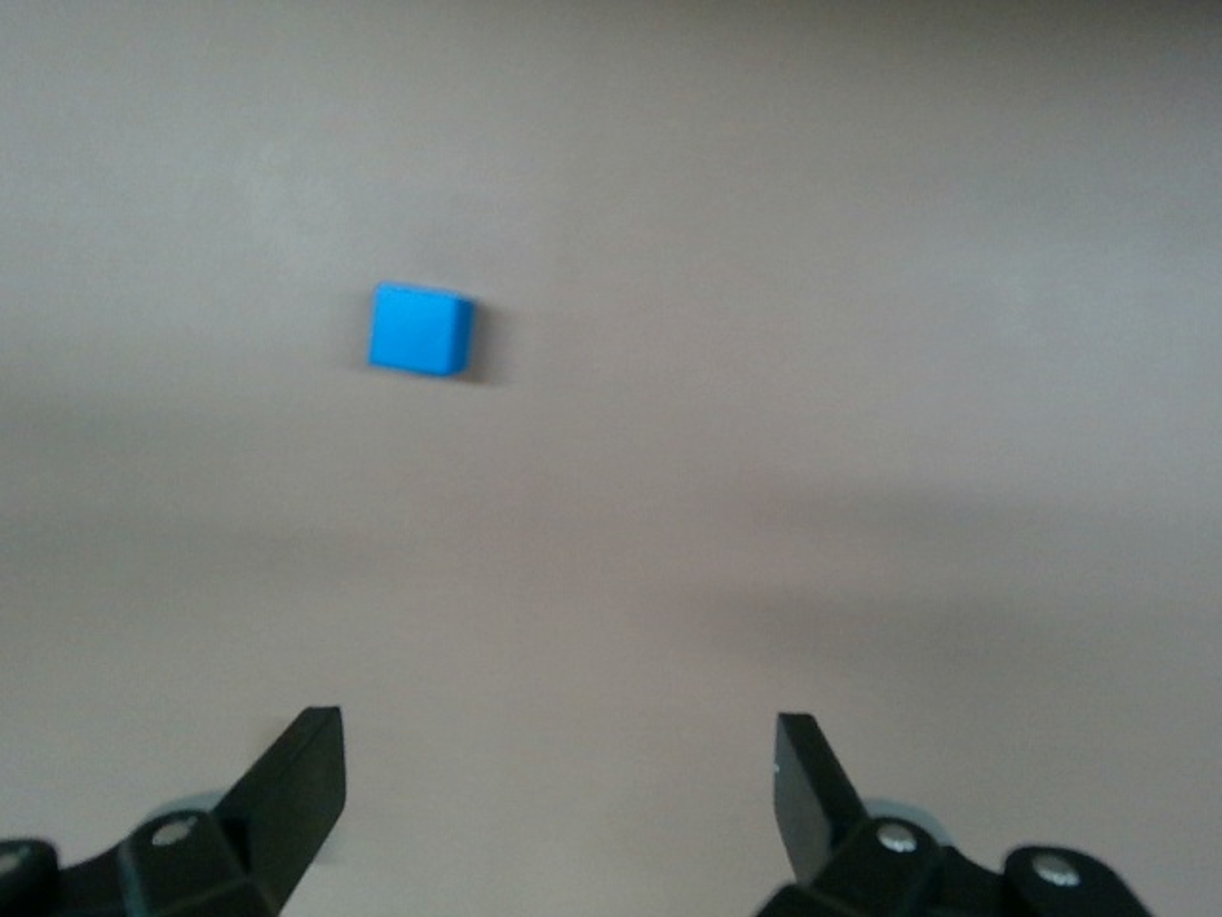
Quick check: width of the blue block @ (x=422, y=325)? 6 cm
